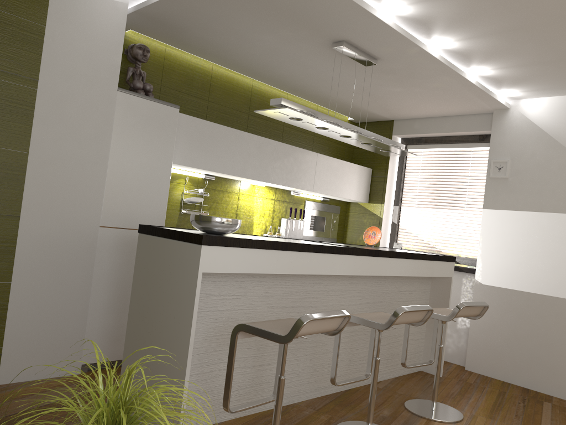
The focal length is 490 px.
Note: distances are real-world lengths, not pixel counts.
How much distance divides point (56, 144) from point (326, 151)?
134 inches

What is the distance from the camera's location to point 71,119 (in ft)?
11.0

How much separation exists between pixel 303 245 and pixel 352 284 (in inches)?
36.5

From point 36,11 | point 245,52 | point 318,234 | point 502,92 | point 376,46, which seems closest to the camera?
point 36,11

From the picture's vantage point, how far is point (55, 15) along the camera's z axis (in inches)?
127

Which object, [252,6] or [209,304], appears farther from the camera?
[252,6]

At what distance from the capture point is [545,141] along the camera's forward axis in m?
4.67

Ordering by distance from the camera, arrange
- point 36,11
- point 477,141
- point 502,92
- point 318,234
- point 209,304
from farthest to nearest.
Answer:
point 318,234 > point 477,141 > point 502,92 > point 36,11 > point 209,304

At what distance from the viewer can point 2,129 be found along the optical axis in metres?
3.05

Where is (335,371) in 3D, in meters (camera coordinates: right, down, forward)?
(0.32, 0.97, 3.01)

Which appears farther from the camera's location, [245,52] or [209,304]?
[245,52]

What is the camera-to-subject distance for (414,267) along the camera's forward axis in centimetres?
410

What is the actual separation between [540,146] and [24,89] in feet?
14.5

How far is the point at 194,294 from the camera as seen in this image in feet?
8.34

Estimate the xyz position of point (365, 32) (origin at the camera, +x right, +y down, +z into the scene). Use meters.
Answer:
(0.59, -1.28, 3.50)

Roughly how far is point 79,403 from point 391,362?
11.8 ft

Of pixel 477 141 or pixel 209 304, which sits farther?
pixel 477 141

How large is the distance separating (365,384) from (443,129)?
300cm

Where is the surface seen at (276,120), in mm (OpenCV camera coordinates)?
(-76, -1000, 5360)

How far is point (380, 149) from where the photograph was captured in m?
4.24

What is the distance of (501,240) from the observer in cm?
486

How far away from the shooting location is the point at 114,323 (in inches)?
145

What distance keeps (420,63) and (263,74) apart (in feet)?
5.07
